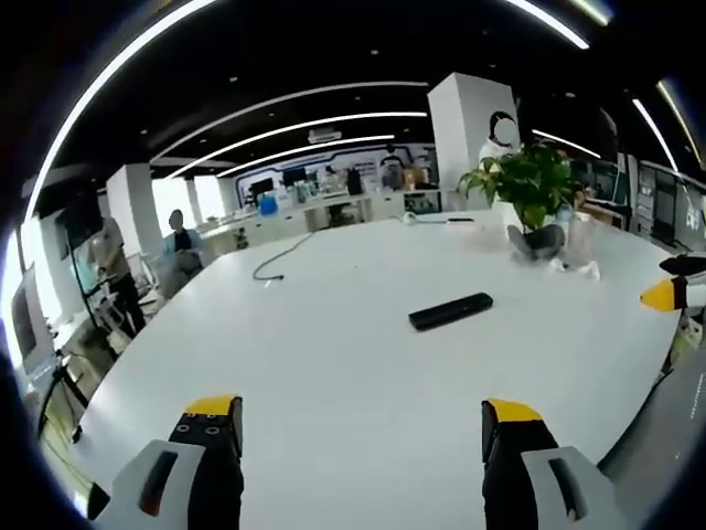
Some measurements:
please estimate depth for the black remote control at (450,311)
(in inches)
13.7 inches
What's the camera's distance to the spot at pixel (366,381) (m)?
0.266 metres
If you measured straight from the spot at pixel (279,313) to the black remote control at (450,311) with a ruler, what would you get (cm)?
32.3 centimetres
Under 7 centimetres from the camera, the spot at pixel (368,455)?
nope
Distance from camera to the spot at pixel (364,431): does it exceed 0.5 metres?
nope
